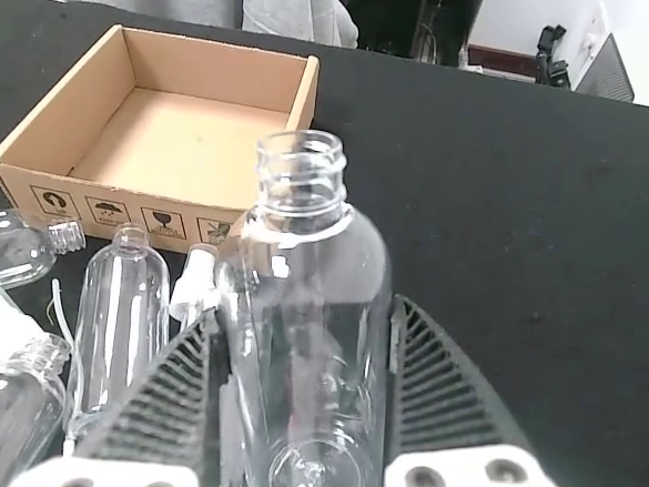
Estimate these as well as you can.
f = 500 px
Q: Please report the distance between the lens and the upright bottle at <305, 247>.
[A] 0.22 m
[B] 0.11 m
A: [B] 0.11 m
Q: what depth is pixel <122, 206> at
[A] 0.28 m
[B] 0.40 m
[C] 0.13 m
[D] 0.19 m
A: [A] 0.28 m
Q: depth from camera for pixel <296, 468>
[A] 1.15 m
[B] 0.55 m
[C] 0.26 m
[D] 0.13 m
A: [D] 0.13 m
